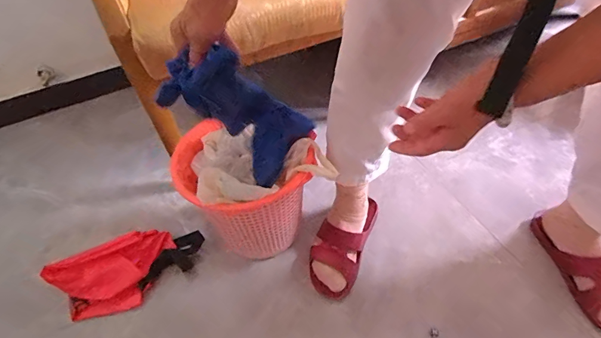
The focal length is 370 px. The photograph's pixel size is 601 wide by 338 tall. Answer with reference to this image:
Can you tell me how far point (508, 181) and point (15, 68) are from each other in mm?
1402

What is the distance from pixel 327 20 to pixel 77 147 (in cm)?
78.9

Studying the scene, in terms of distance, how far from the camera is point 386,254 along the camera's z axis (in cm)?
80.1

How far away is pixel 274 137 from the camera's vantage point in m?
0.66

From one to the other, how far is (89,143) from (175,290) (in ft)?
1.88

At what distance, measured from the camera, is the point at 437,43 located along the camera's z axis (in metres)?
0.51

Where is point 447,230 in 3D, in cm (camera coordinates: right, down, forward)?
(33.7, 14.0, 84.5)

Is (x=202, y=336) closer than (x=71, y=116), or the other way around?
(x=202, y=336)

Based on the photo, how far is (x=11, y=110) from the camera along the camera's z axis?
1129 mm

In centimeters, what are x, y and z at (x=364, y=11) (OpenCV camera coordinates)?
(8.3, -20.4, 48.1)

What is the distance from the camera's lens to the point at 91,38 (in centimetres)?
123.5

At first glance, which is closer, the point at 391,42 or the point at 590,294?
the point at 391,42

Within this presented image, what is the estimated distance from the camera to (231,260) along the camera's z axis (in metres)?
0.79

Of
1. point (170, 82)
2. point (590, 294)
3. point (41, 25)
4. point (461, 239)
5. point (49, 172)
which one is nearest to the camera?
point (170, 82)

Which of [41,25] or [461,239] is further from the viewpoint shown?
[41,25]

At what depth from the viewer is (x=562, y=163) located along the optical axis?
36.28 inches

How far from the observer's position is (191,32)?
43.8cm

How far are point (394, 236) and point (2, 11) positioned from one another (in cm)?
120.3

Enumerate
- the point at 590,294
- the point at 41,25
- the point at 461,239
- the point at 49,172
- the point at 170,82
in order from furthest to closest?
the point at 41,25 → the point at 49,172 → the point at 461,239 → the point at 590,294 → the point at 170,82

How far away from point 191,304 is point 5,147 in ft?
2.63

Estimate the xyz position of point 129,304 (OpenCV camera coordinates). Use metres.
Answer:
(-0.335, 0.264, 0.723)

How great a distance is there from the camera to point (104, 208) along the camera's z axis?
3.107 ft

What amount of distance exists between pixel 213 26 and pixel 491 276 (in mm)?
704
